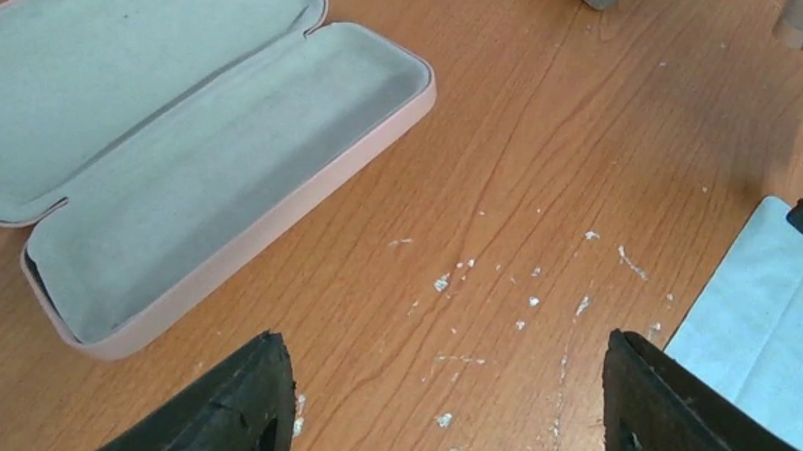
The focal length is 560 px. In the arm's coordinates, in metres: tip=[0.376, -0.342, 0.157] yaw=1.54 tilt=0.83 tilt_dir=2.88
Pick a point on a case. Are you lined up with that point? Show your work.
Case: at (181, 108)
Spot straight below the gripper: (361, 376)
Gap right in the image ~ -0.083 m
Gap up in the image ~ 0.105 m
Image right, in the arm's axes = (cos(yaw), sin(yaw)) = (cos(1.54), sin(1.54)) = (0.031, 1.000)
Image up, in the arm's axes = (-sin(yaw), cos(yaw)) = (-1.000, 0.031)
Move = gap right * image right + gap up * image up = -0.083 * (0.031, 1.000) + 0.105 * (-1.000, 0.031) = (-0.108, -0.080) m
Target = tip + move = (0.376, -0.342) + (-0.108, -0.080) = (0.268, -0.422) m
Length of the move = sqrt((-0.108)**2 + (-0.080)**2) = 0.134 m
Lined up (within 0.02 m)? 0.134 >= 0.02, so no
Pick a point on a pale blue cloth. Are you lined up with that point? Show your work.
Pale blue cloth: at (788, 332)
Spot straight below the gripper: (361, 376)
Gap right in the image ~ 0.215 m
Gap up in the image ~ 0.022 m
Image right, in the arm's axes = (cos(yaw), sin(yaw)) = (cos(1.54), sin(1.54)) = (0.031, 1.000)
Image up, in the arm's axes = (-sin(yaw), cos(yaw)) = (-1.000, 0.031)
Move = gap right * image right + gap up * image up = 0.215 * (0.031, 1.000) + 0.022 * (-1.000, 0.031) = (-0.015, 0.216) m
Target = tip + move = (0.376, -0.342) + (-0.015, 0.216) = (0.361, -0.126) m
Length of the move = sqrt((-0.015)**2 + 0.216**2) = 0.217 m
Lined up (within 0.02 m)? 0.217 >= 0.02, so no
